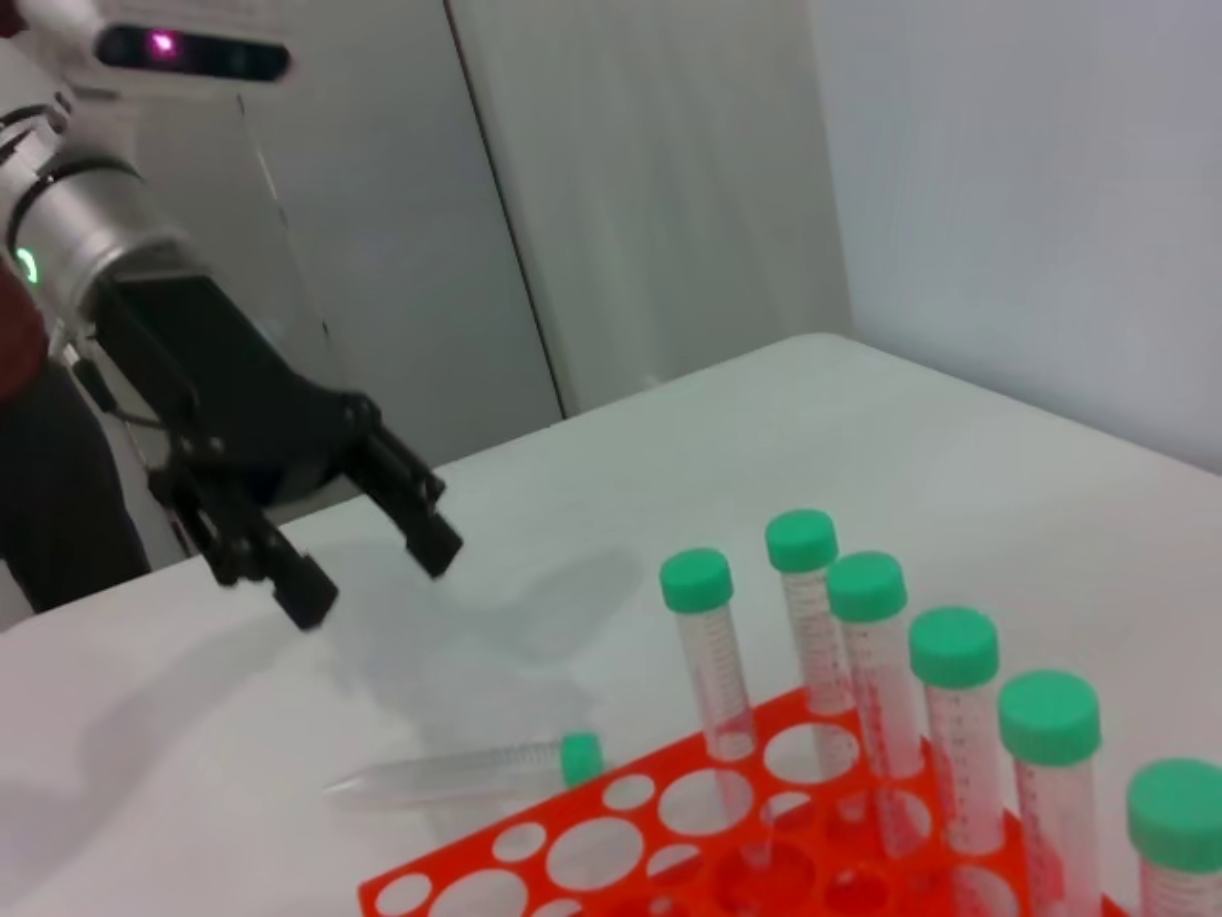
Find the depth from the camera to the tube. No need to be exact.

~48 centimeters.

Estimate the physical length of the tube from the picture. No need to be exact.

~12 centimeters.

